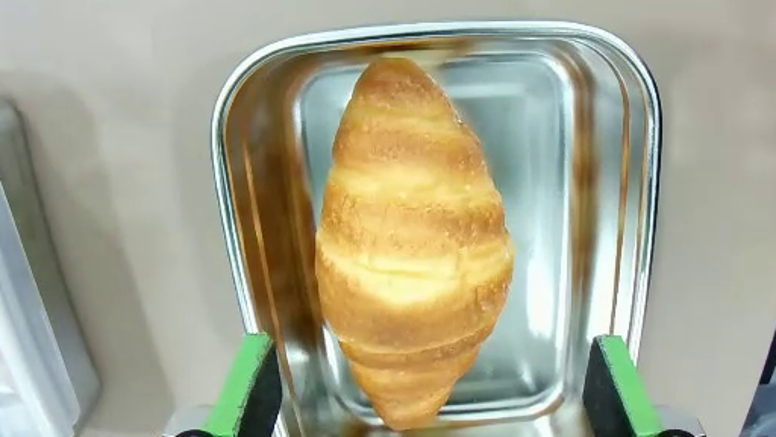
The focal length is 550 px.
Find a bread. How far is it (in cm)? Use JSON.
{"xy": [414, 252], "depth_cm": 16.4}
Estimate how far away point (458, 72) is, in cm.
19.4
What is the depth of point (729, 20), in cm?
19.0
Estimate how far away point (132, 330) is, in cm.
22.9
